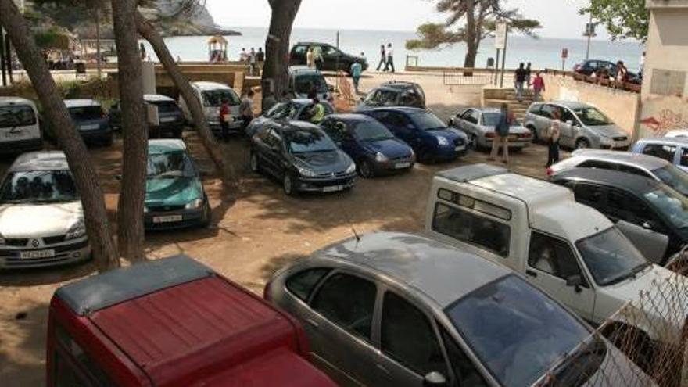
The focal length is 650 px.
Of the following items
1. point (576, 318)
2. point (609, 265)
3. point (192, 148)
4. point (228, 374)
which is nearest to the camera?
point (228, 374)

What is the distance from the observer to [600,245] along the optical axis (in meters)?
8.40

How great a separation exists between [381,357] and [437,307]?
2.35 ft

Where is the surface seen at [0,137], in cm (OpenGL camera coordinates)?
(-926, 152, -1764)

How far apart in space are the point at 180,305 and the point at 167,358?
2.47ft

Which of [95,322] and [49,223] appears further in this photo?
[49,223]

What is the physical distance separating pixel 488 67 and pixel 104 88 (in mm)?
28649

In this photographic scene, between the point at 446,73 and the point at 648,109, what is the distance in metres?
19.2

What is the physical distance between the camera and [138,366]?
4.04 metres

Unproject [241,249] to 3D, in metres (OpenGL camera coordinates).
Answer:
(-1.95, -1.06, -12.48)

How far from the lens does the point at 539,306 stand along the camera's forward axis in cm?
603

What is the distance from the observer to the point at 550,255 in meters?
8.41

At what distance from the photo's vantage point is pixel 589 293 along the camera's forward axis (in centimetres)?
789

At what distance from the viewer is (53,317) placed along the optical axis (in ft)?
16.4

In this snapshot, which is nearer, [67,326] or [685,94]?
[67,326]

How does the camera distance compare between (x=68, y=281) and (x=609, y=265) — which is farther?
(x=68, y=281)

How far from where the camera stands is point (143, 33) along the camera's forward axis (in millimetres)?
15656

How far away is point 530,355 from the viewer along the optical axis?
546cm

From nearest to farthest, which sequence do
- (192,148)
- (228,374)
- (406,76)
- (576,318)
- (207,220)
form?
(228,374) < (576,318) < (207,220) < (192,148) < (406,76)

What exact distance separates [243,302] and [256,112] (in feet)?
69.9

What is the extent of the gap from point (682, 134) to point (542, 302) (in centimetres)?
1239

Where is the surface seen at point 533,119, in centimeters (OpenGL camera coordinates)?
(658, 258, -2270)

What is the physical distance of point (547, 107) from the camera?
880 inches
